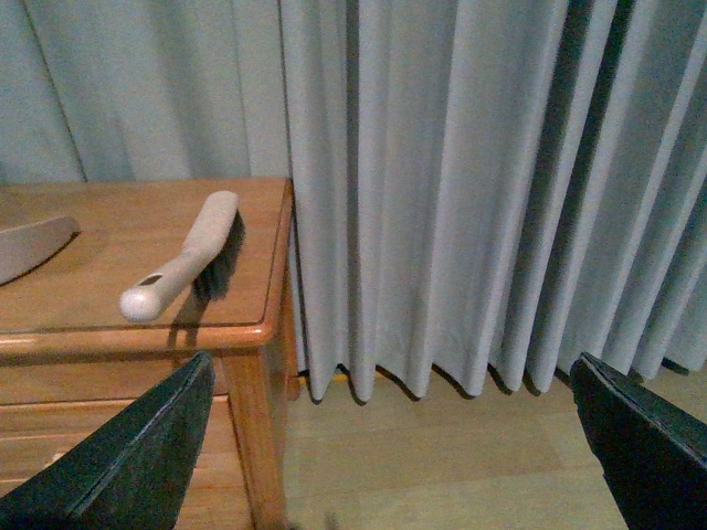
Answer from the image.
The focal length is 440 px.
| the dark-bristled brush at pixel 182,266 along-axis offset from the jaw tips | 9.4 in. |
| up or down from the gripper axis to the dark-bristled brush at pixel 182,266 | Down. |
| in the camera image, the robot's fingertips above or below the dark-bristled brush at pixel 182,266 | Below. |
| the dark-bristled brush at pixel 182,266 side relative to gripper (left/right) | Left. |
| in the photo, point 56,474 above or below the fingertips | Below. |
